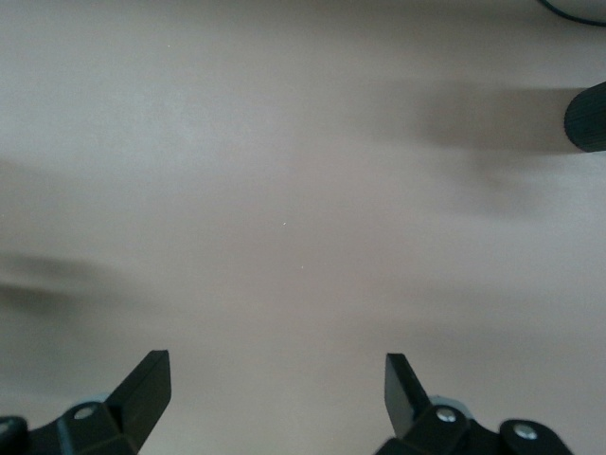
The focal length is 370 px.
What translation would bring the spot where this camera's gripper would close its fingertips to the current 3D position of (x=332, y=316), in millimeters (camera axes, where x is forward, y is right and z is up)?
(435, 56, -83)

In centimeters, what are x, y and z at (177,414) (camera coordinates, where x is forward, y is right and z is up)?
(63.4, -22.3, -32.3)

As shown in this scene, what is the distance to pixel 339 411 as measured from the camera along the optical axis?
0.618 meters

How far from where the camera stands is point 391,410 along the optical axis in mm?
140

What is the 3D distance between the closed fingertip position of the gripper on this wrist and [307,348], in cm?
46.5

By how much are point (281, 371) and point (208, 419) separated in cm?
15.8

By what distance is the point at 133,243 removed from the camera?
1.975ft

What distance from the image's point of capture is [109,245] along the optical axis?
0.605 metres

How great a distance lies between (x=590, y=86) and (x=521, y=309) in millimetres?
351

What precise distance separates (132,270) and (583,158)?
736 mm

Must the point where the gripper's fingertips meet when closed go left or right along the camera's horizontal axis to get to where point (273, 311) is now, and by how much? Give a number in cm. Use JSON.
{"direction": "left", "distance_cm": 4.2}

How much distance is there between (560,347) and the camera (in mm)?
586

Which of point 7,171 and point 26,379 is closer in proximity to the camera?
point 7,171

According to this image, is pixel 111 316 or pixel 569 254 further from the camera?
pixel 111 316

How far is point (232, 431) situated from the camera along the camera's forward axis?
2.073 feet

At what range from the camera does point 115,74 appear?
57.2 centimetres

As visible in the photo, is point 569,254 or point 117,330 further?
point 117,330

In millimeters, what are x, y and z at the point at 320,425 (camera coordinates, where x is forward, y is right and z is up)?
(622, 26, -335)

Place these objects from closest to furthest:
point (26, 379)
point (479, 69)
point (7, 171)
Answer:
point (479, 69) < point (7, 171) < point (26, 379)

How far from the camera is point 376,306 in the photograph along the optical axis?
1.948 ft

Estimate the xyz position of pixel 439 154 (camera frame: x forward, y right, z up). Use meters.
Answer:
(0.562, 0.207, 0.114)

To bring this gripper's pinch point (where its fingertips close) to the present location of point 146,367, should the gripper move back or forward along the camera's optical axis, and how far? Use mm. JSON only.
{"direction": "back", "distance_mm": 32}

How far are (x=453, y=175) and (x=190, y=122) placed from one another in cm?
41.7

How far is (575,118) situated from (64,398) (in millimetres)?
939

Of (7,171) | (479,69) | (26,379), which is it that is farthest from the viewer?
(26,379)

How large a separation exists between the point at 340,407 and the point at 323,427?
0.047m

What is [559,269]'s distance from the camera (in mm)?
572
